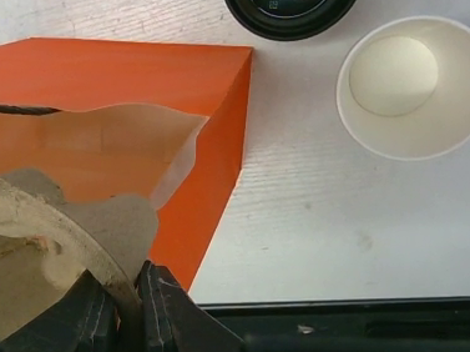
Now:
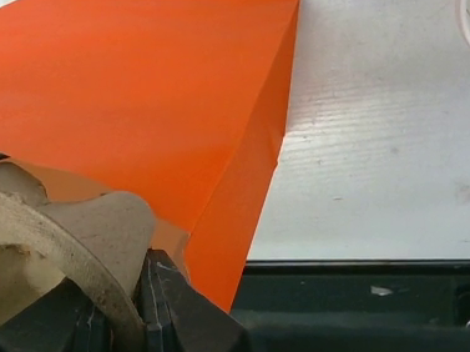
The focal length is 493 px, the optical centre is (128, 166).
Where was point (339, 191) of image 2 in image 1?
[266, 241]
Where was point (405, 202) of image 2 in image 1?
[320, 251]
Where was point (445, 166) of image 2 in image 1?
[349, 220]
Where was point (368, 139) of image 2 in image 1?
[286, 197]
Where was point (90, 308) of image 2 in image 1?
on the gripper
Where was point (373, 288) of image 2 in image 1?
[299, 327]
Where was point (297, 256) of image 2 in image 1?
[233, 299]
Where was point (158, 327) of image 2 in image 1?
on the gripper
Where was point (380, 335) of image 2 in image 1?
on the gripper
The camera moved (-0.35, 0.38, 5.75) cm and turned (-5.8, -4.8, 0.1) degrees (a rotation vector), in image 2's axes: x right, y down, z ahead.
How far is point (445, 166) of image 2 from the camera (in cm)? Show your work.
Same point in image 1: (349, 220)
Lens distortion: too large to triangulate
Depth by eye ≈ 35.4 cm
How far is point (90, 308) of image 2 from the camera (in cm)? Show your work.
Same point in image 1: it moves with the camera, so can't triangulate
Depth by eye ≈ 8.9 cm
